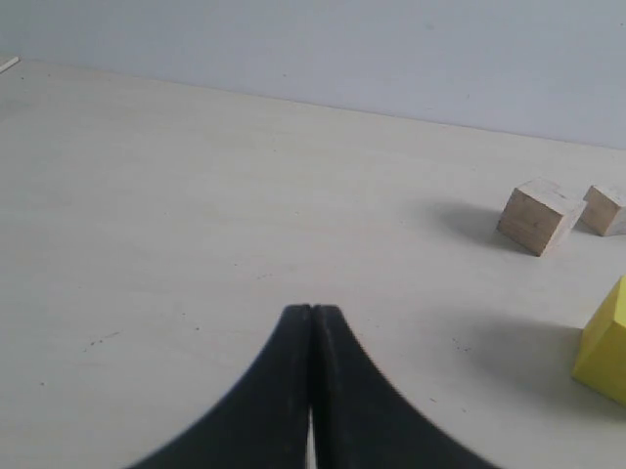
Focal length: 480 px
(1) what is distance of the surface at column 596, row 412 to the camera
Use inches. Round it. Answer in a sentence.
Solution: From the viewpoint of this photo, the surface at column 596, row 412 is 13 in away.
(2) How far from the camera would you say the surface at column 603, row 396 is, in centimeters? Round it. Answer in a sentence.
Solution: The z-distance from the camera to the surface at column 603, row 396 is 34 cm.
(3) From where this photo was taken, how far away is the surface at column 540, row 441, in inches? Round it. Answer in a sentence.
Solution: The surface at column 540, row 441 lies at roughly 12 in from the camera.
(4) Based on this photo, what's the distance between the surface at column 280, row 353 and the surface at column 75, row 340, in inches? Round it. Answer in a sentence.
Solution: The distance from the surface at column 280, row 353 to the surface at column 75, row 340 is 11 in.
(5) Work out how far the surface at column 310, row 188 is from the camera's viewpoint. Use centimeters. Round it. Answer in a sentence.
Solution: The surface at column 310, row 188 appears at a camera distance of 50 cm.
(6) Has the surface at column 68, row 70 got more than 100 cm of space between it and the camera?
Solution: no
